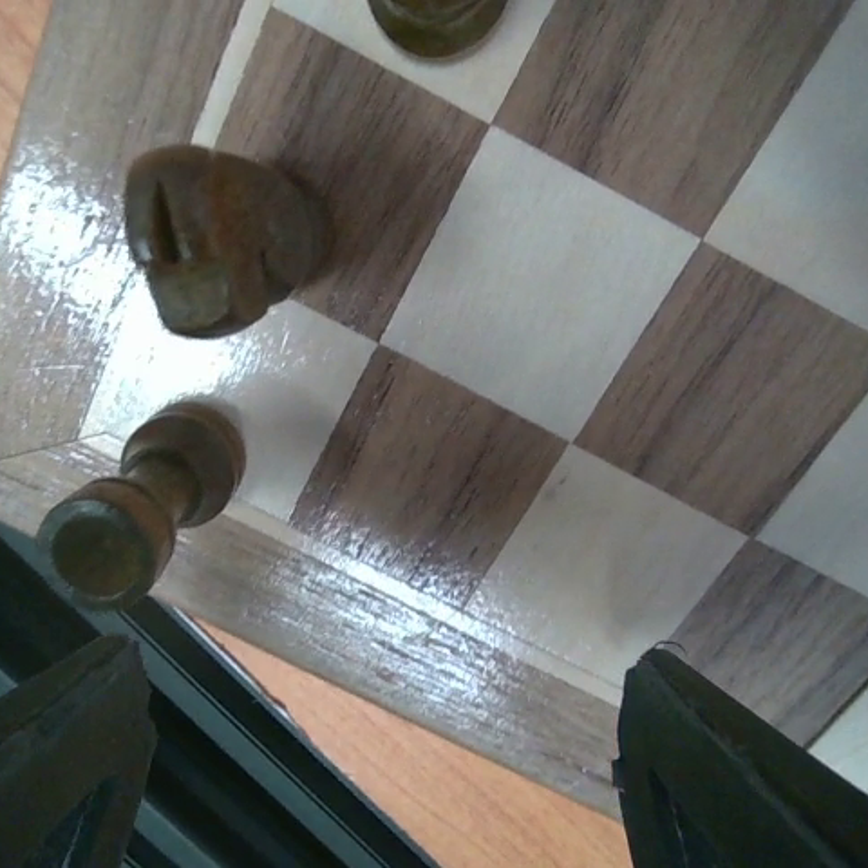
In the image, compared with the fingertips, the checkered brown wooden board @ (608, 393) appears higher.
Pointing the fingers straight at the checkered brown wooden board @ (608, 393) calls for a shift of 2.9 centimeters right and 3.6 centimeters up.
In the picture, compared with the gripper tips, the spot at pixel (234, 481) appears higher.
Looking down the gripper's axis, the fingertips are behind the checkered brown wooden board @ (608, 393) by 1.7 centimeters.
